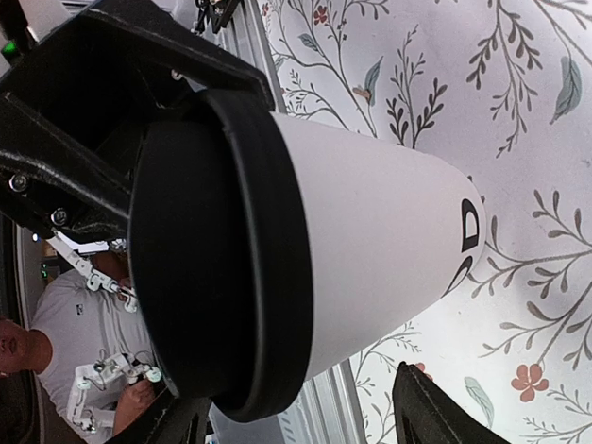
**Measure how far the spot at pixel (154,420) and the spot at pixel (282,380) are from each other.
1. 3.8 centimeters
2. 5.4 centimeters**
1

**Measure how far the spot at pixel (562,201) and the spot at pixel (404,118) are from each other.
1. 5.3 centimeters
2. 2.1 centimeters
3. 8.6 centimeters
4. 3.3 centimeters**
3

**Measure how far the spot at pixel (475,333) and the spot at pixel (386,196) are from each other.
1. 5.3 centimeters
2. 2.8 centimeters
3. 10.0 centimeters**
3

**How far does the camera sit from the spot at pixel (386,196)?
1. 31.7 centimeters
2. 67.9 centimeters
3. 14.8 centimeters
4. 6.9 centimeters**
4

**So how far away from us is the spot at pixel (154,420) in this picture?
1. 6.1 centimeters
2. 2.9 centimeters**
1

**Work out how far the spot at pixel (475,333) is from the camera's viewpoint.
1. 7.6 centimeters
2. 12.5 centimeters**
2

